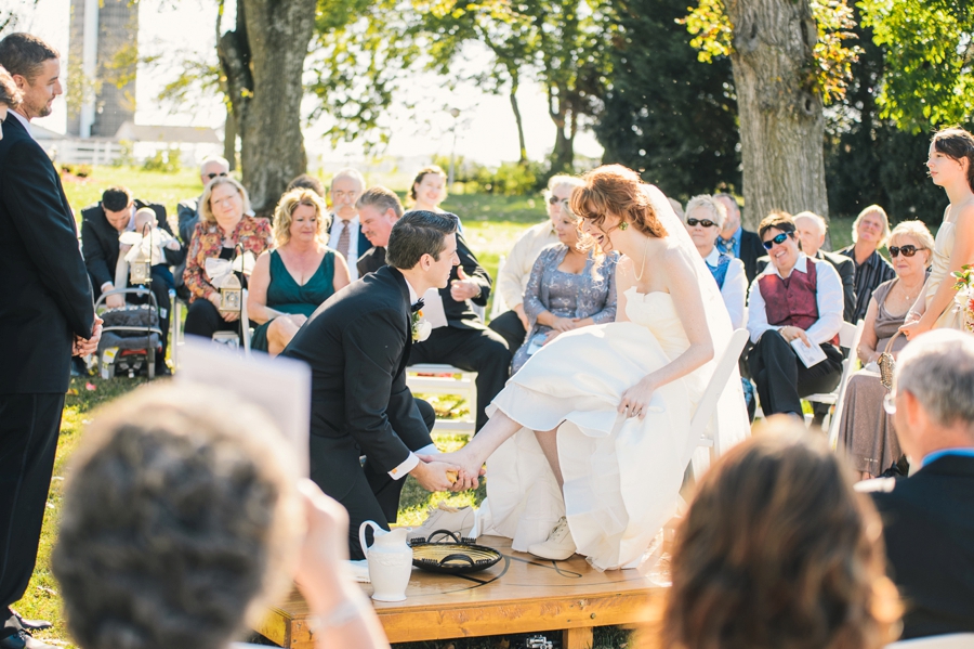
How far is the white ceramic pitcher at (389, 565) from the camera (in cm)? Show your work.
Endpoints: (371, 520), (389, 601)
Physical span ≈ 28.6 cm
Apparent span = √((389 − 371)² + (601 − 520)²) = 83 px
Focal length ≈ 980 px
Distance = focal length × physical span ÷ apparent span = 980 × 28.6 ÷ 83 = 337.7 cm
